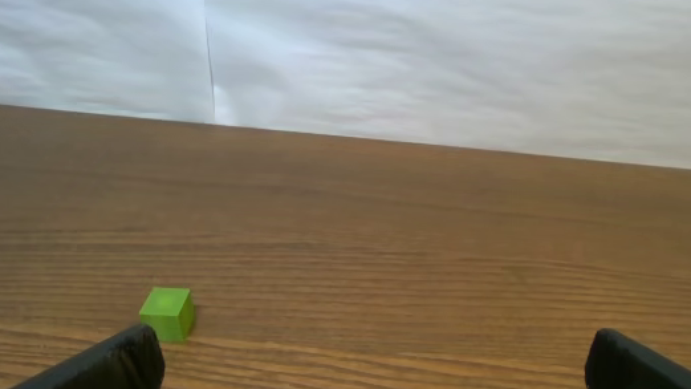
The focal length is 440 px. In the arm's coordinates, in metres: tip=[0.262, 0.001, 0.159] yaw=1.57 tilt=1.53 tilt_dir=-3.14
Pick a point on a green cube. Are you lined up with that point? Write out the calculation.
Green cube: at (166, 313)
Spot straight below the gripper: below the image
Gap right in the image ≈ -0.133 m
Gap up in the image ≈ 0.148 m
Image right, in the arm's axes = (cos(yaw), sin(yaw)) = (cos(1.57), sin(1.57)) = (0.001, 1.000)
Image up, in the arm's axes = (-sin(yaw), cos(yaw)) = (-1.000, 0.001)
Move = gap right × image right + gap up × image up = -0.133 × (0.001, 1.000) + 0.148 × (-1.000, 0.001) = (-0.148, -0.133) m
Target = tip + move = (0.262, 0.001) + (-0.148, -0.133) = (0.114, -0.132) m
Distance to move = √((-0.148)² + (-0.133)²) = 0.199 m
Lined up (within 0.02 m)? 0.199 ≥ 0.02, so no
